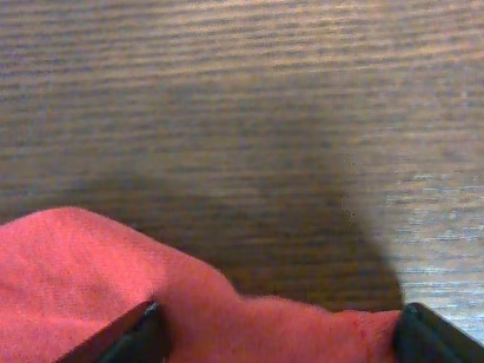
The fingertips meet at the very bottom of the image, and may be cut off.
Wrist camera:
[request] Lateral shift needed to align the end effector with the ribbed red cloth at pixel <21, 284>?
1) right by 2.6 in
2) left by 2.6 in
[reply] 2
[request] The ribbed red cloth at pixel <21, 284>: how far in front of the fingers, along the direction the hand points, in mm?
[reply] 9 mm
